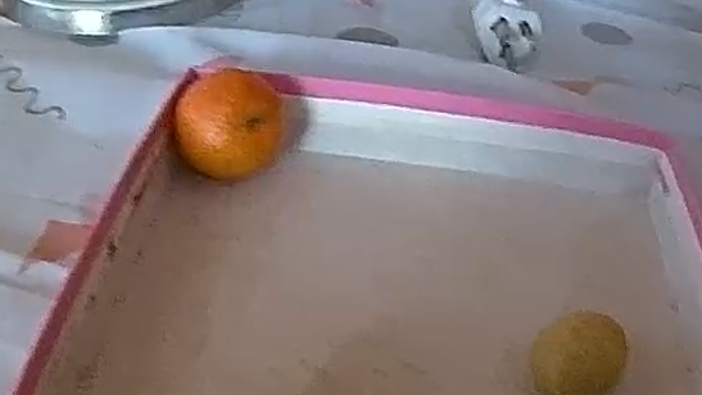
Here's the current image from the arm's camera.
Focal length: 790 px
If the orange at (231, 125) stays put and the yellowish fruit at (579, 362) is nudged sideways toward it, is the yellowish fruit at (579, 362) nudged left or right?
left
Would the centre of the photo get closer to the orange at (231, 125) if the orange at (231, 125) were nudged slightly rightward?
yes
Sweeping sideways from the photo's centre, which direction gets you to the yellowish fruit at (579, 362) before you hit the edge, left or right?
right
